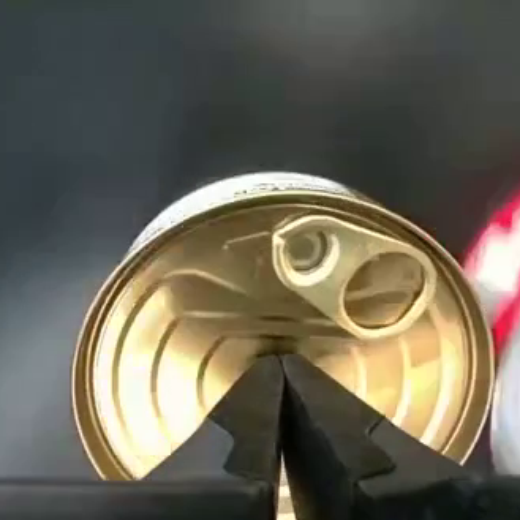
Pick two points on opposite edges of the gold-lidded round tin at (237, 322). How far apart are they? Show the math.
True span ≈ 8.0 cm
Opposite edges: (80, 331), (480, 310)
Apparent span = √((480 - 80)² + (331 - 310)²) = 401 px
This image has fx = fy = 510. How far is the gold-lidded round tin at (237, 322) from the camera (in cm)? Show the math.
Depth = focal length × true span / apparent span = 510 × 8.0 / 401 = 10.2 cm
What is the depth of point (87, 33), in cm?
10.0
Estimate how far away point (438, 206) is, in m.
0.110
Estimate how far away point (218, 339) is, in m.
0.104
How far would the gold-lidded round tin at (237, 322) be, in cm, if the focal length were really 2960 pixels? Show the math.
Depth = focal length × true span / apparent span = 2960 × 8.0 / 401 = 59.1 cm
